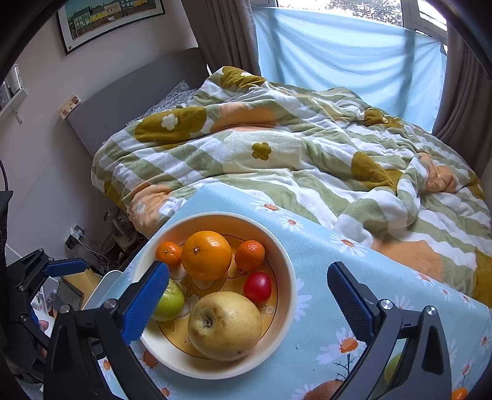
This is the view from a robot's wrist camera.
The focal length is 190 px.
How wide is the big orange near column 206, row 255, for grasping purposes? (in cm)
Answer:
5.7 cm
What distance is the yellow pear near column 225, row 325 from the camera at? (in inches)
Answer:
5.2 in
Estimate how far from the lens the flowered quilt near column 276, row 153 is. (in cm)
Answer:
59.1 cm
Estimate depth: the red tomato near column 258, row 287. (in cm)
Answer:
18.4 cm
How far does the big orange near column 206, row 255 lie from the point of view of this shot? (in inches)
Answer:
7.5 in
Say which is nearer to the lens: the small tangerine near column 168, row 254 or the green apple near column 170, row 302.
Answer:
The green apple
